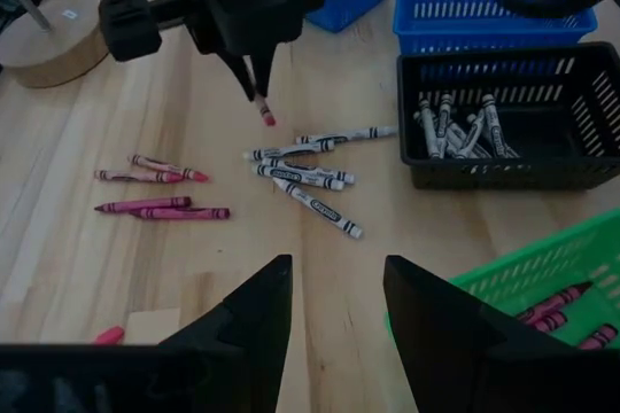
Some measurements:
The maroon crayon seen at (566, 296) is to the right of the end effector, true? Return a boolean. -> true
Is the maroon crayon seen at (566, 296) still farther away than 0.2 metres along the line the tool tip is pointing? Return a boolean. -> false
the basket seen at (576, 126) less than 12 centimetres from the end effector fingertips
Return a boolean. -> false
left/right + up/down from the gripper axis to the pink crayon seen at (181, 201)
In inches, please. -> Shift 4.6 inches to the left and 1.8 inches down.
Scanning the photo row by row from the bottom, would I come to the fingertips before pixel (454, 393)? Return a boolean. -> False.
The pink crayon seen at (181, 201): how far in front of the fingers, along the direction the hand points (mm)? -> 203 millimetres or so.
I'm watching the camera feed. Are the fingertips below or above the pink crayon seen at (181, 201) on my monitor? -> The fingertips appear below the pink crayon seen at (181, 201) in the frame.
